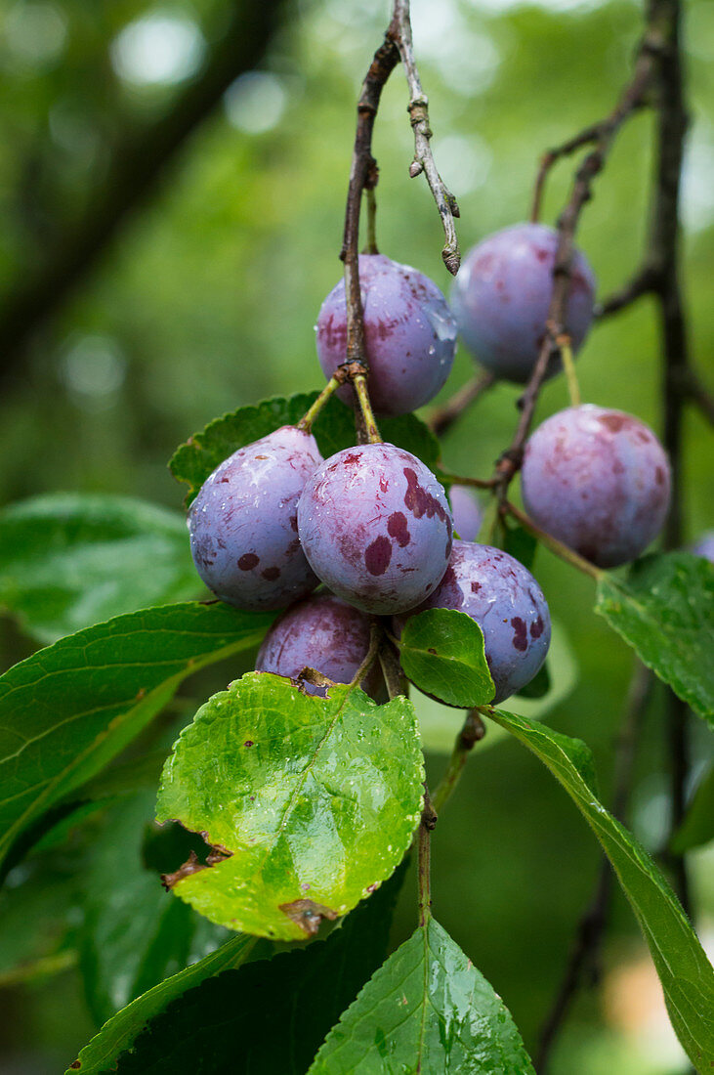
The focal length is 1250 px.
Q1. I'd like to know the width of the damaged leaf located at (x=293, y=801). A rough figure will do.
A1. about 5 cm

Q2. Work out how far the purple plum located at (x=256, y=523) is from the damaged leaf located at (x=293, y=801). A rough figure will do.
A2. about 7 cm

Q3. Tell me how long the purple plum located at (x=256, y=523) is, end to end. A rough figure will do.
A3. about 4 cm

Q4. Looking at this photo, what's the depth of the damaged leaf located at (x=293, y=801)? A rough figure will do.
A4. about 26 cm

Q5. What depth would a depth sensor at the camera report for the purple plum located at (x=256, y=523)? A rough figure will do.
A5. about 29 cm

